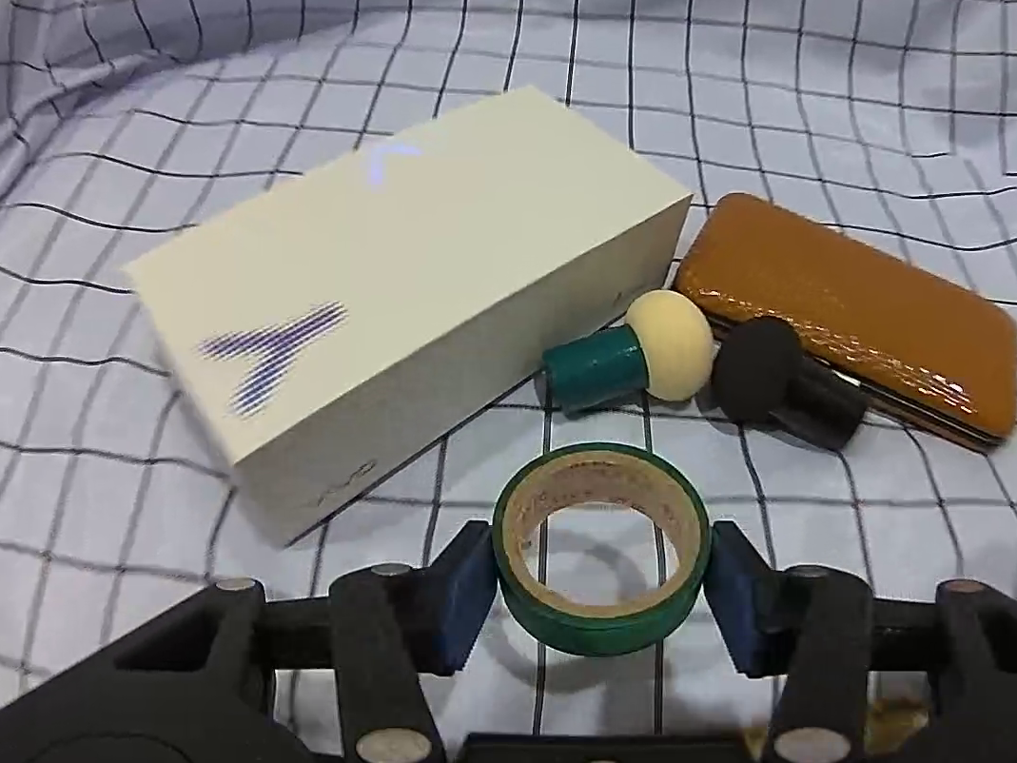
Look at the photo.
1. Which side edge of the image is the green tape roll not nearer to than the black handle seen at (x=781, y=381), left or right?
Right.
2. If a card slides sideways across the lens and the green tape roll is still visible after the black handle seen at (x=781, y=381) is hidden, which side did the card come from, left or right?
Right.
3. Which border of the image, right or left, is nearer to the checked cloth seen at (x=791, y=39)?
Right.
